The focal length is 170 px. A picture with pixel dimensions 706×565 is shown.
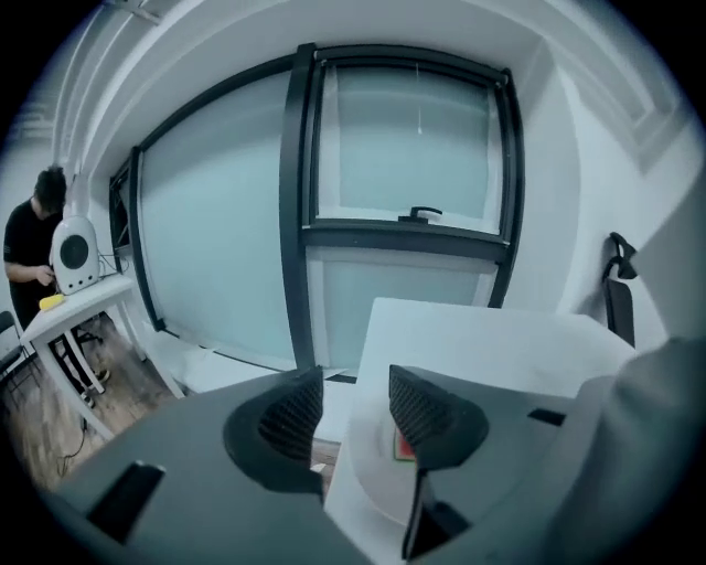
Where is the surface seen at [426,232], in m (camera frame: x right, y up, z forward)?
(0.264, 0.186, 0.571)

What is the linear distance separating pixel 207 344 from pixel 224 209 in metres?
1.025

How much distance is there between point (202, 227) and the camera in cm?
72.6

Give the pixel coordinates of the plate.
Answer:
(370, 487)

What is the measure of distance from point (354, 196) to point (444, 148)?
418 mm

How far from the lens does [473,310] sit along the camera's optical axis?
33.8 cm

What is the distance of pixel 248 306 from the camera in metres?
0.853

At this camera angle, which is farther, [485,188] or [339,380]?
[339,380]

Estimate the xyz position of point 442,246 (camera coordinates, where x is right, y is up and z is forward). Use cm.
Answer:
(33.7, 13.9, 58.6)

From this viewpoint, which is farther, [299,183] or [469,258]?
[469,258]

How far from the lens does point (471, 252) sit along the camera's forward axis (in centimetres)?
58.2

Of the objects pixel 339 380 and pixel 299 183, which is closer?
pixel 299 183

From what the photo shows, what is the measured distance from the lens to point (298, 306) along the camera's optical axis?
2.288ft

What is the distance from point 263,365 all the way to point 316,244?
0.871 meters

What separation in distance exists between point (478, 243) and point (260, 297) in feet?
3.456

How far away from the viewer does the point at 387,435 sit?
12.1 centimetres

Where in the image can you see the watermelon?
(403, 447)

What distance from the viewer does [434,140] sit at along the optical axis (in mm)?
501

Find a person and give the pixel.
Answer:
(28,248)

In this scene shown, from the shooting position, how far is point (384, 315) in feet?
1.091
